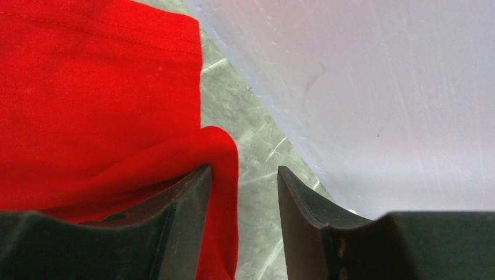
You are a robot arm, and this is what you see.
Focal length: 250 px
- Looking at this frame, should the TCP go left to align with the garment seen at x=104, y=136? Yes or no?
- yes
